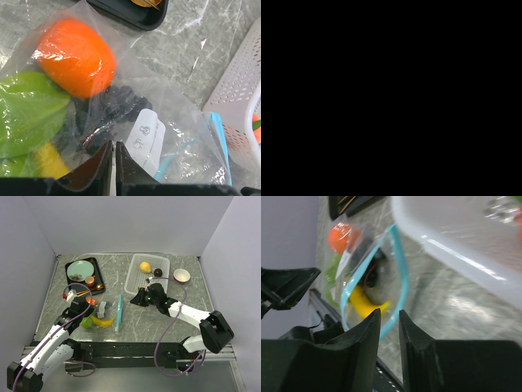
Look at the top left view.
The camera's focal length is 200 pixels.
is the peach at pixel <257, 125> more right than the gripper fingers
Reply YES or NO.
YES
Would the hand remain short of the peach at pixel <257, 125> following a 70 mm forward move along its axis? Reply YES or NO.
YES
